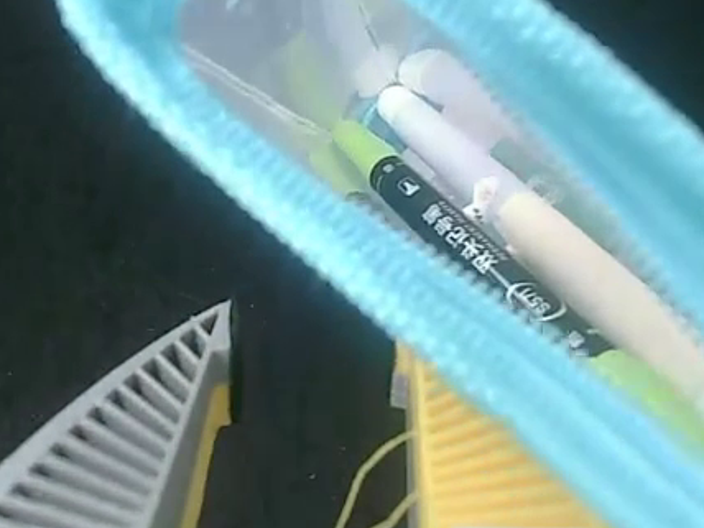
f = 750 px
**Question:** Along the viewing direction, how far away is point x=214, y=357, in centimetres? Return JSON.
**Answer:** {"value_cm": 12.3}

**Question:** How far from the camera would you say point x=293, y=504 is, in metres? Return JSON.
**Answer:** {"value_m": 0.256}

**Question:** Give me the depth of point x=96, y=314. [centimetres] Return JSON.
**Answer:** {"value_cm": 26.8}

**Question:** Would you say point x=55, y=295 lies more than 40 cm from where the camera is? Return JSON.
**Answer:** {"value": false}

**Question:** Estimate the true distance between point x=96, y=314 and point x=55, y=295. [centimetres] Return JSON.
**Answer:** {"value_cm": 1.7}

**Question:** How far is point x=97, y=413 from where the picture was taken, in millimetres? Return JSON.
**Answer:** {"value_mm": 105}

